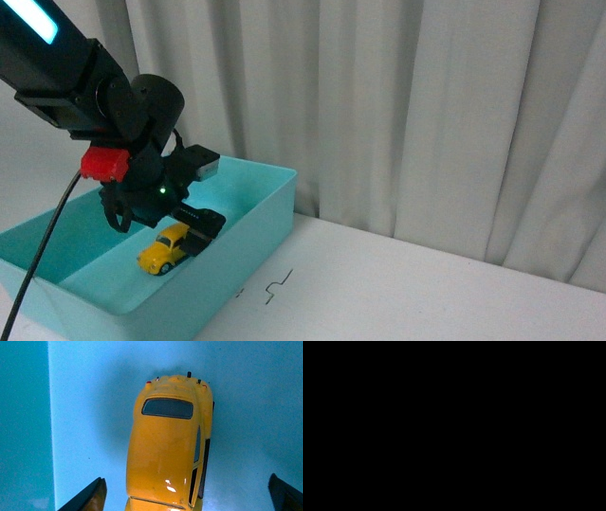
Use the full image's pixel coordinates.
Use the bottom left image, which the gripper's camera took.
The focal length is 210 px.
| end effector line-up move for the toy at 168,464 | Left by 8 mm, then up by 11 mm. |
